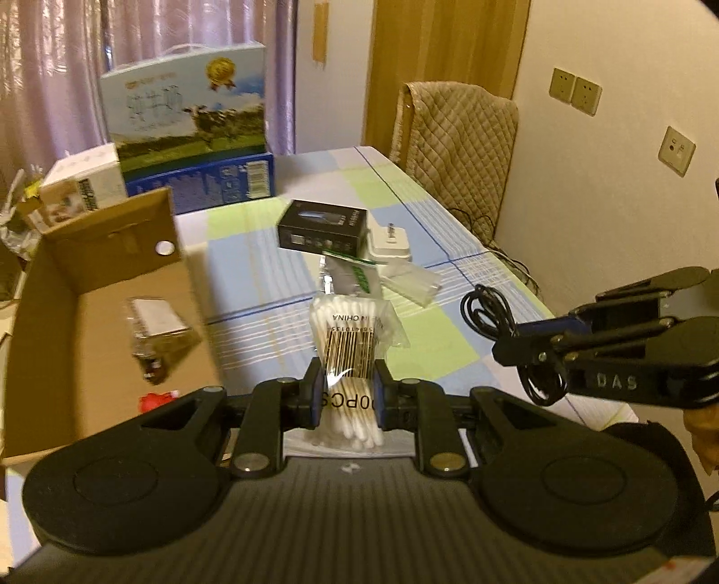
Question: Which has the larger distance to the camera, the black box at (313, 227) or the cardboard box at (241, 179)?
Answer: The cardboard box

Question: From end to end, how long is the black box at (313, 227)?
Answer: 5.1 in

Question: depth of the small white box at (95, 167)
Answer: 17.2 in

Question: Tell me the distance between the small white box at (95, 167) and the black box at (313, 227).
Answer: 16.3 in

